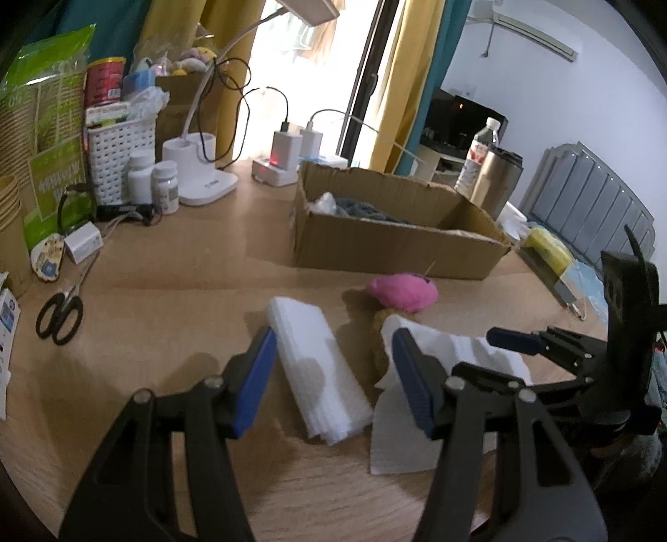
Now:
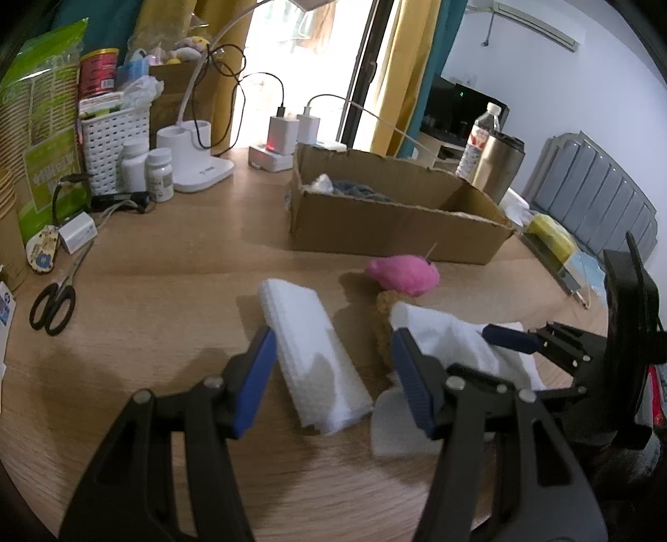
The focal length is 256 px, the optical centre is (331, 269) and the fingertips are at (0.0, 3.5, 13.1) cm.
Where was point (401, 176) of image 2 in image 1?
[400, 193]
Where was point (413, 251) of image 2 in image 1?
[412, 269]
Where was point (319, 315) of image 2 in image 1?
[323, 330]
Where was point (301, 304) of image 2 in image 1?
[305, 320]
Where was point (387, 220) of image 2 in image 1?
[388, 239]
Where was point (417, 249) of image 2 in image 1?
[416, 266]
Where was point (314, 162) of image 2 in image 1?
[318, 180]
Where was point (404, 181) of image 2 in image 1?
[403, 198]
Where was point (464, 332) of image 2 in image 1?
[461, 344]
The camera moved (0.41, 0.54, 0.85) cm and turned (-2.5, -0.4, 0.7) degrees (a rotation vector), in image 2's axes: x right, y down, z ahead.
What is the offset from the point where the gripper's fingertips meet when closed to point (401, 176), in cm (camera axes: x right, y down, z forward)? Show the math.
Same point in image 1: (400, 193)
Lens distortion: small
Corrected for the turn = (400, 193) rotated by (2.5, 0.4, -0.7) degrees = (402, 180)
Shift in y = 180 - 176 = 4 px, too small to triangulate
Depth ~ 31.9 cm
Right of the camera ~ 9.4 cm
Down from the camera ~ -12.5 cm
Offset = (right, down, depth) - fingertips = (9.4, -12.5, 31.9) - (0.0, 3.5, 13.1) = (9.4, -16.0, 18.8) cm
Would the fingertips close on that exact spot? no
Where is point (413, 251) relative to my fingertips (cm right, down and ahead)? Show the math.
Same point in image 1: (412, 269)
Lens distortion: small
Corrected for the turn = (412, 269) rotated by (2.5, 0.4, -0.7) degrees = (414, 257)
Shift in y = 257 - 251 = 6 px, too small to triangulate
Depth ~ 25.8 cm
Right of the camera ~ 8.6 cm
Down from the camera ~ -1.9 cm
Offset = (right, down, depth) - fingertips = (8.6, -1.9, 25.8) - (0.0, 3.5, 13.1) = (8.6, -5.4, 12.7) cm
Would the fingertips close on that exact spot? no
